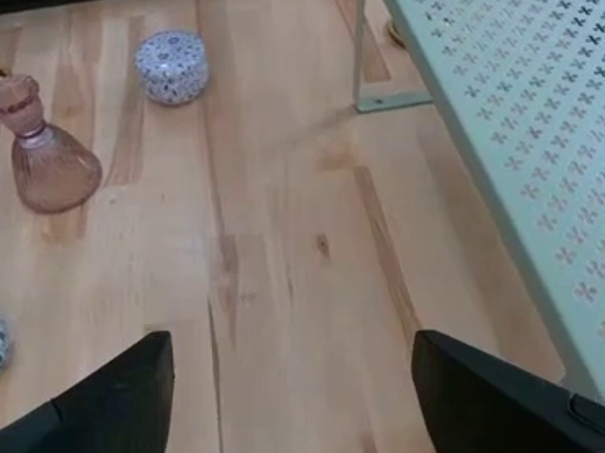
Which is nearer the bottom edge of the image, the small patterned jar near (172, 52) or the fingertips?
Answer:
The fingertips are closer to the bottom edge than the small patterned jar near (172, 52).
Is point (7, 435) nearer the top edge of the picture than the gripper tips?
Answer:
No.
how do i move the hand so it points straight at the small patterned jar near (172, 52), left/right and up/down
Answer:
Adjust 3.2 inches left and 2.8 inches up.
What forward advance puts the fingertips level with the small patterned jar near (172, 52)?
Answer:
Around 15.2 inches forward.
